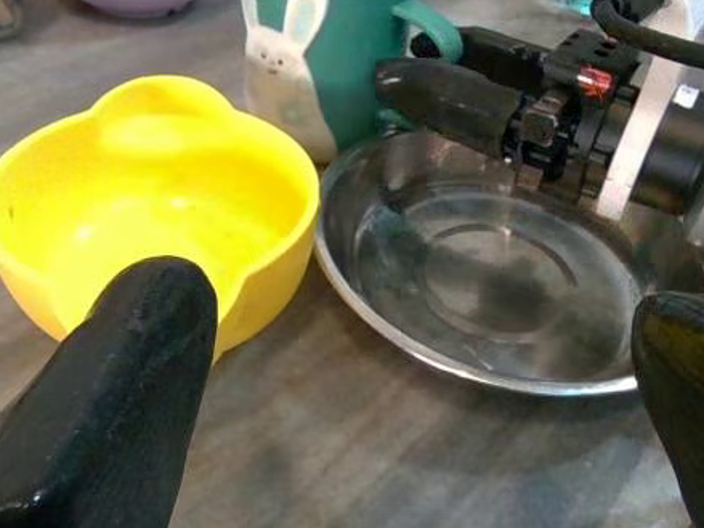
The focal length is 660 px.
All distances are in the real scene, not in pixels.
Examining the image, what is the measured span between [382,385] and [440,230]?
0.291 ft

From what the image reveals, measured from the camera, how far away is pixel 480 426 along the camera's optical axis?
0.754 feet

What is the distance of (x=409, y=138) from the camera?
30.0cm

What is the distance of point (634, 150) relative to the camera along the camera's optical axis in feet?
0.734

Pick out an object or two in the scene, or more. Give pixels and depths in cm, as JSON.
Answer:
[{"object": "plate", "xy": [504, 273], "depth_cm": 28.5}, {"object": "yellow bowl", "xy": [151, 207], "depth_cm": 26.5}]

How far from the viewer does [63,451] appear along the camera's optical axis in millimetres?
59

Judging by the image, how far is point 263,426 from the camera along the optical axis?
0.222 metres

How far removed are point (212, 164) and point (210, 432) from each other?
0.349 ft

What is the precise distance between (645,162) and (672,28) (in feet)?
0.147

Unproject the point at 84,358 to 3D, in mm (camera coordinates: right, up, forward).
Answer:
(-28, -10, 70)

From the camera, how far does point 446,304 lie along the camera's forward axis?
0.268 meters

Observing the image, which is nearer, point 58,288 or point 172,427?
point 172,427

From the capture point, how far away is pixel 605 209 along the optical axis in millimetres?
240

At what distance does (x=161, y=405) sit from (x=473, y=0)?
51.8 cm

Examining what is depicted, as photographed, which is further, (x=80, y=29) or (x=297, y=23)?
(x=80, y=29)

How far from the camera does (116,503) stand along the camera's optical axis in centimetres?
6.6

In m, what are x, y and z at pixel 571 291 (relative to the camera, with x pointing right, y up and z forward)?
(0.094, -0.012, 0.278)

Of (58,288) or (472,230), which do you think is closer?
(58,288)
